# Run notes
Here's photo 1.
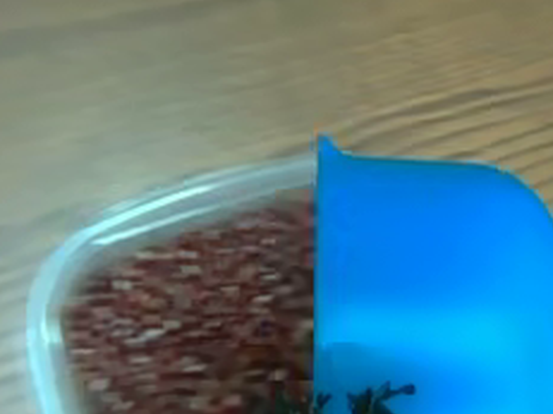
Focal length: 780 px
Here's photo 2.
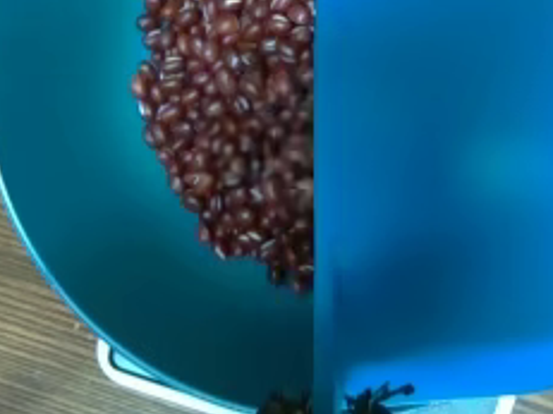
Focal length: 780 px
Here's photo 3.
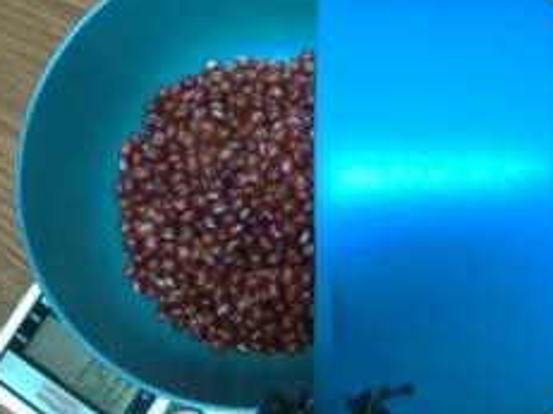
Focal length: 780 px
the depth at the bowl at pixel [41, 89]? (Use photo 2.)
0.216 m.
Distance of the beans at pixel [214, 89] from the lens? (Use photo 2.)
The depth is 0.237 m.
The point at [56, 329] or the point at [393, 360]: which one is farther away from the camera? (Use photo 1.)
My answer is the point at [56, 329].
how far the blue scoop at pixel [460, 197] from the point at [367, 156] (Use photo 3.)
Somewhere around 0.011 m.
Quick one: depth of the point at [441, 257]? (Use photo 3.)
Around 0.084 m.
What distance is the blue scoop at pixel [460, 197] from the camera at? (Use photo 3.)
I'd estimate 0.083 m.
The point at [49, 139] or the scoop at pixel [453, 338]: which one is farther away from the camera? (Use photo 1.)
I think the point at [49, 139].
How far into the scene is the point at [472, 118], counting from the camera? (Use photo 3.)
It's 0.085 m away.
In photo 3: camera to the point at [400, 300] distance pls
Somewhere near 0.085 m.
